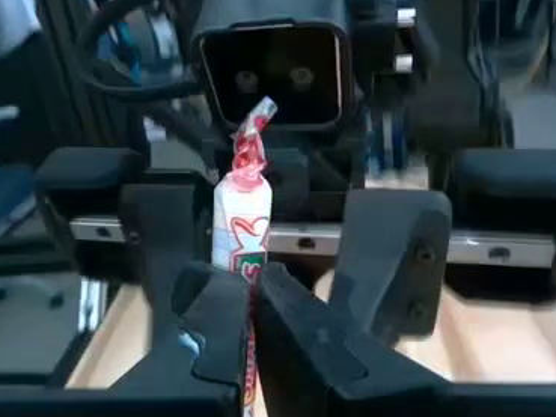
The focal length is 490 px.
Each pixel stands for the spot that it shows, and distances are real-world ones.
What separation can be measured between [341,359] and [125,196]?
0.367 ft

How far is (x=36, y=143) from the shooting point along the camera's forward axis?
260.4cm

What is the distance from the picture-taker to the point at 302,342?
0.235 ft

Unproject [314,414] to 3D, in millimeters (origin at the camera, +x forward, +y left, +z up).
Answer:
(67, -5, -28)

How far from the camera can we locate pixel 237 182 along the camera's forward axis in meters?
0.112

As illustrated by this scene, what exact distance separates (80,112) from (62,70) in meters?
0.044

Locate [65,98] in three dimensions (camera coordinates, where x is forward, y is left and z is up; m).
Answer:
(0.467, 0.213, 0.111)

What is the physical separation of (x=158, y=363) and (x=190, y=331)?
10 millimetres

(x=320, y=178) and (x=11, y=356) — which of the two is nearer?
(x=320, y=178)

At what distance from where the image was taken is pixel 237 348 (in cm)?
6.8

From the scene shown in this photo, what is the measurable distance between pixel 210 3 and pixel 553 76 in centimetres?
425.9

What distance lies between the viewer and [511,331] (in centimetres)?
39.2

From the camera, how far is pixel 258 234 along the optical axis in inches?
4.22

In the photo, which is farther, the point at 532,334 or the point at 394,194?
the point at 532,334

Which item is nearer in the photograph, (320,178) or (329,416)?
(329,416)

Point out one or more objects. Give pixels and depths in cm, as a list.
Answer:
- thin white-and-red candy stick (244, 226): 10.6 cm

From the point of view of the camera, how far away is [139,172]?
0.580ft

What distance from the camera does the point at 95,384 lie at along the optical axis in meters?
0.382
